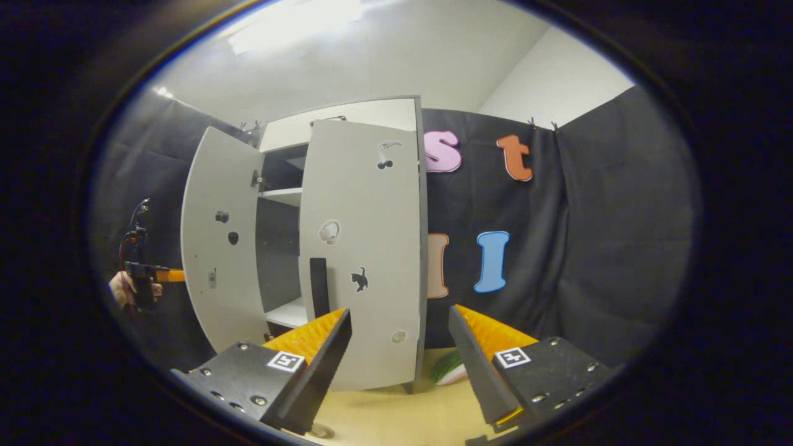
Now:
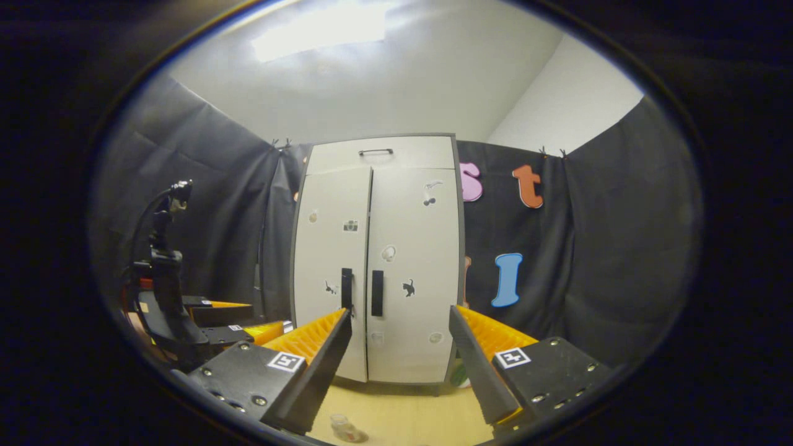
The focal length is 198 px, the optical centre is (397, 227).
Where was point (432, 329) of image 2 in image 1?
[395, 326]
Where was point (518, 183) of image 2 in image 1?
[504, 153]
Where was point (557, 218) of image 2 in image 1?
[549, 193]
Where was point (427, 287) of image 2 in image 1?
[382, 272]
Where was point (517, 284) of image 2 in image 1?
[504, 267]
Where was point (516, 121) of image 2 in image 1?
[505, 95]
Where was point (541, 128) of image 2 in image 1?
[533, 101]
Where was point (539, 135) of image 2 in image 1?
[530, 108]
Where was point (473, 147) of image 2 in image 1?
[451, 115]
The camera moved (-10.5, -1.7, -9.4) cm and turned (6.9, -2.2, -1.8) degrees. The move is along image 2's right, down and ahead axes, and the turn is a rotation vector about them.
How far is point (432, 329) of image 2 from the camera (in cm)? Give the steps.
Match in image 1: (395, 326)
Lens distortion: too large to triangulate
Depth by eye ≈ 48.3 cm
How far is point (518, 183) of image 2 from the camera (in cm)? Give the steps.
Match in image 1: (504, 153)
Lens distortion: too large to triangulate
Depth by eye ≈ 95.1 cm
